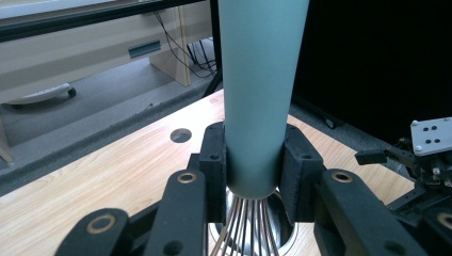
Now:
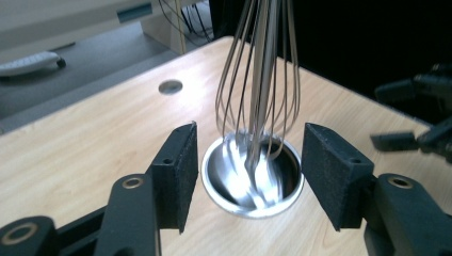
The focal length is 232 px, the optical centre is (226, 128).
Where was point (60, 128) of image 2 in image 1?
[84, 174]
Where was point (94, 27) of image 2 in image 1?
[106, 62]
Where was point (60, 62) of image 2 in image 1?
[71, 91]
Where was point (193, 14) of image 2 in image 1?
[197, 46]
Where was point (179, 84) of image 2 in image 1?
[189, 133]
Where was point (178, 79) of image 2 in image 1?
[187, 128]
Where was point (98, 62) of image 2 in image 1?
[107, 91]
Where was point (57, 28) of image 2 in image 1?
[73, 64]
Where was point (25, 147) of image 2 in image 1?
[54, 192]
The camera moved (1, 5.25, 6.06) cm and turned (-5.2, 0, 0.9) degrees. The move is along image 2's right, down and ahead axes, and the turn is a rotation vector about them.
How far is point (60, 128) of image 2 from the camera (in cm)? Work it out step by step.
Match in image 1: (84, 174)
Lens distortion: small
Without the rotation = (84, 174) rotated by (5.2, 0, -0.9) degrees = (87, 155)
Disparity in x = 87 − 60 = 27 px
Pixels from centre = 87 − 226 = -139 px
Depth = (focal length × move right − pixels from centre × move ahead) ÷ disparity = (232 × 1 − (-139) × 6.06) ÷ 27 = (232 − (-842.34)) ÷ 27 = 1074.34 ÷ 27 = 39.8 cm
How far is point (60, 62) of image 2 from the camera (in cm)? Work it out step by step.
Match in image 1: (71, 91)
Lens distortion: small
Without the rotation = (71, 91) rotated by (5.2, 0, -0.9) degrees = (67, 72)
Disparity in y = 72 − 62 = 10 px
Pixels from centre = 72 − 128 = -56 px
Depth = (focal length × move down − pixels from centre × move ahead) ÷ disparity = (232 × 5.25 − (-56) × 6.06) ÷ 10 = (1218 − (-339.36)) ÷ 10 = 1557.36 ÷ 10 = 155.7 cm
